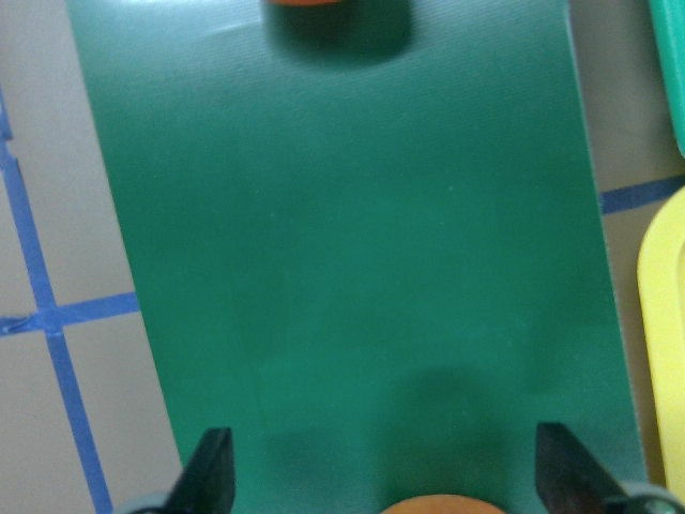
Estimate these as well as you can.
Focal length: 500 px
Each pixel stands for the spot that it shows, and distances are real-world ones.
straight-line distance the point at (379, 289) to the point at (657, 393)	122 mm
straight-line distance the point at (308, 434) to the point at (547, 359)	80 mm
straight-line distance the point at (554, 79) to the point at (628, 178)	88 mm
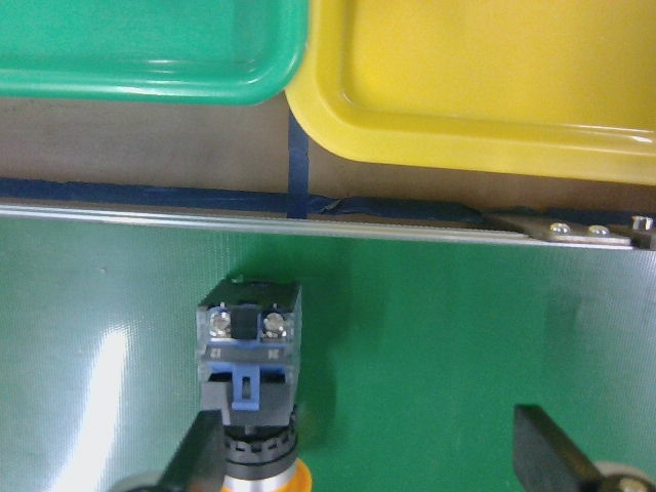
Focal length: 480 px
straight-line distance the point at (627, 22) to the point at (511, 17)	54 mm
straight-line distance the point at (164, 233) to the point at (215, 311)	41 mm
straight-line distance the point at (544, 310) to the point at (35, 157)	240 mm
